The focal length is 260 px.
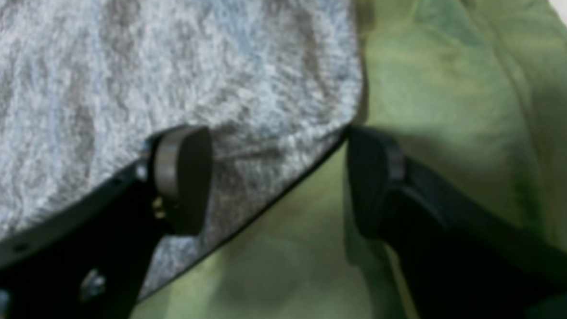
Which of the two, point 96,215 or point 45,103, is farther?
point 45,103

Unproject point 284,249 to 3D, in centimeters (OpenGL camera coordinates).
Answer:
(0.0, -3.8, -11.2)

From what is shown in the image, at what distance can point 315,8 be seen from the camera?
130 millimetres

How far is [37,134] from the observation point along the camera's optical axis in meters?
0.129

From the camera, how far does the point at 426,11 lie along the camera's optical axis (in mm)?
130

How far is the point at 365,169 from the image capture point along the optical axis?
0.297ft

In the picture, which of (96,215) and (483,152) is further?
(483,152)

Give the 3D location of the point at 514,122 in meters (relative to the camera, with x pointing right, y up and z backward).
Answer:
(0.100, 0.016, -0.116)

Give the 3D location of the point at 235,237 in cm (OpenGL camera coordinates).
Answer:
(-2.1, -3.4, -11.5)

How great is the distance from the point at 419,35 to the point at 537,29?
0.181 feet

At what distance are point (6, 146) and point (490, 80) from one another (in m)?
0.236

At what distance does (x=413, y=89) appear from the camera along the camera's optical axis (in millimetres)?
123

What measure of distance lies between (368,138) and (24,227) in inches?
6.17

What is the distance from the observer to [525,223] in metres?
0.108

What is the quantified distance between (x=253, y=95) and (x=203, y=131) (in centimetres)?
4.1

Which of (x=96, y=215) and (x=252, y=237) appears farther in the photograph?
(x=252, y=237)

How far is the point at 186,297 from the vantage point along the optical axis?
112mm

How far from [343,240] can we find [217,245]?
5.4cm

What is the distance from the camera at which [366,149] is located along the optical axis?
9.0 cm

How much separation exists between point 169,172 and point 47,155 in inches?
3.82

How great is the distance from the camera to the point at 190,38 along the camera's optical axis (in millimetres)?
134
